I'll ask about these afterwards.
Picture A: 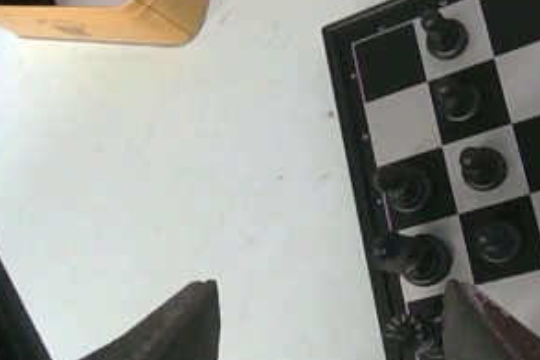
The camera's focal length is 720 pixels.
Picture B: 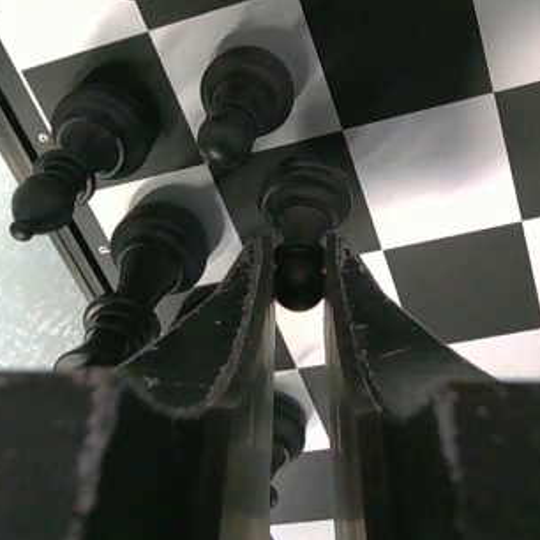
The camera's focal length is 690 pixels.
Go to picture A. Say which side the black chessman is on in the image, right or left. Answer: right
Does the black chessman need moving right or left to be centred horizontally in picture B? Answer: right
